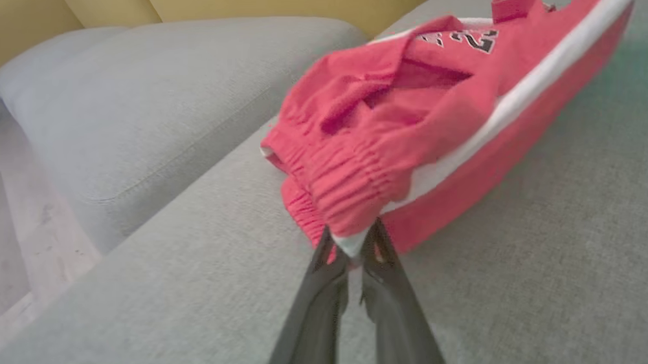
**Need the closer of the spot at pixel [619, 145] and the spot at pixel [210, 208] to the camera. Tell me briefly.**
It's the spot at pixel [619, 145].

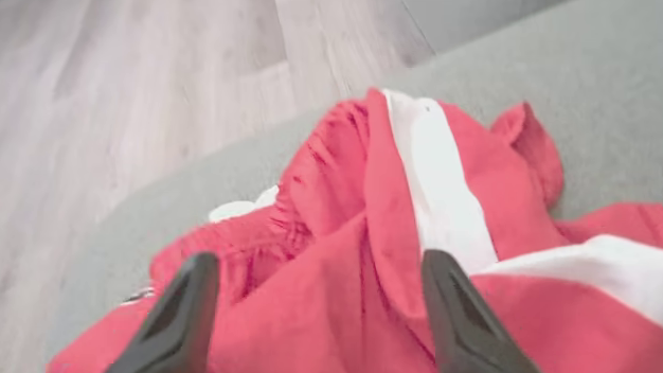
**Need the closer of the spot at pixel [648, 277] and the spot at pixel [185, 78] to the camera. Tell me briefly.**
It's the spot at pixel [648, 277].

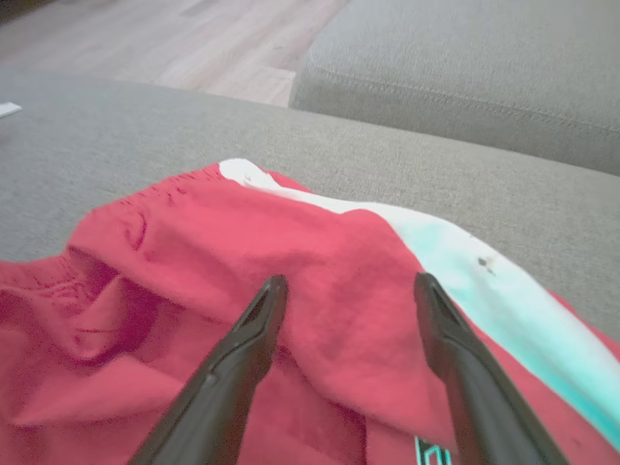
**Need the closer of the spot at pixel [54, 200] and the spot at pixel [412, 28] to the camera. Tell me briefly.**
It's the spot at pixel [54, 200].

